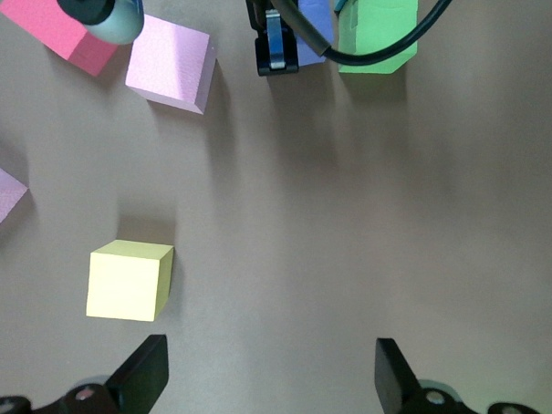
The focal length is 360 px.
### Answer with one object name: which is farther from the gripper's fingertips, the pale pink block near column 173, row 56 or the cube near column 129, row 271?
The pale pink block.

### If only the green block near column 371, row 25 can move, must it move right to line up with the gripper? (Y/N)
N.

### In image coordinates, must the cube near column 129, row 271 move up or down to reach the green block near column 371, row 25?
Up.

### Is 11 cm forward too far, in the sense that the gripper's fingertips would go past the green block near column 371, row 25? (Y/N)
N.

